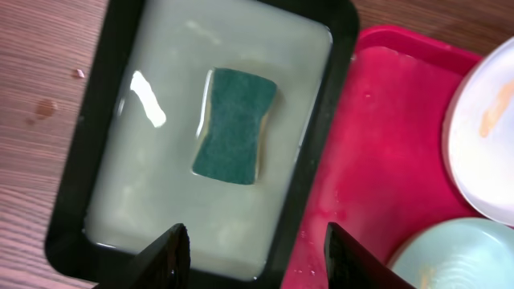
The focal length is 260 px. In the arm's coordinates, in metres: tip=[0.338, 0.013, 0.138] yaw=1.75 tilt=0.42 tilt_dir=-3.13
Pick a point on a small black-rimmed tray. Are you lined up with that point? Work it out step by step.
Small black-rimmed tray: at (86, 258)
Where the gripper would land: (245, 180)
Error right in the picture: about -0.134 m
Error up in the picture: about -0.069 m
Picture right, in the arm's axes = (cos(yaw), sin(yaw)) = (cos(1.75), sin(1.75)) = (-0.178, 0.984)
Picture up, in the arm's axes = (-sin(yaw), cos(yaw)) = (-0.984, -0.178)
Move = error right * picture right + error up * picture up = -0.134 * (-0.178, 0.984) + (-0.069) * (-0.984, -0.178) = (0.092, -0.120) m
Target = tip + move = (0.338, 0.013) + (0.092, -0.120) = (0.430, -0.107) m
Length of the move = sqrt(0.092^2 + (-0.120)^2) = 0.151 m
Lined up (within 0.02 m)? 0.151 >= 0.02, so no
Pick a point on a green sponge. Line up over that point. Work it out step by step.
Green sponge: at (239, 95)
Where the gripper would land: (245, 180)
Error right in the picture: about -0.005 m
Error up in the picture: about 0.069 m
Picture right, in the arm's axes = (cos(yaw), sin(yaw)) = (cos(1.75), sin(1.75)) = (-0.178, 0.984)
Picture up, in the arm's axes = (-sin(yaw), cos(yaw)) = (-0.984, -0.178)
Move = error right * picture right + error up * picture up = -0.005 * (-0.178, 0.984) + 0.069 * (-0.984, -0.178) = (-0.067, -0.017) m
Target = tip + move = (0.338, 0.013) + (-0.067, -0.017) = (0.271, -0.004) m
Length of the move = sqrt((-0.067)^2 + (-0.017)^2) = 0.069 m
Lined up to begin with (within 0.02 m)? 0.069 >= 0.02, so no
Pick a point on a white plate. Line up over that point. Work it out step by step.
White plate: at (458, 257)
Where the gripper would land: (245, 180)
Error right in the picture: about 0.215 m
Error up in the picture: about -0.083 m
Picture right, in the arm's axes = (cos(yaw), sin(yaw)) = (cos(1.75), sin(1.75)) = (-0.178, 0.984)
Picture up, in the arm's axes = (-sin(yaw), cos(yaw)) = (-0.984, -0.178)
Move = error right * picture right + error up * picture up = 0.215 * (-0.178, 0.984) + (-0.083) * (-0.984, -0.178) = (0.043, 0.226) m
Target = tip + move = (0.338, 0.013) + (0.043, 0.226) = (0.381, 0.239) m
Length of the move = sqrt(0.043^2 + 0.226^2) = 0.230 m
Lined up to begin with (within 0.02 m)? 0.230 >= 0.02, so no
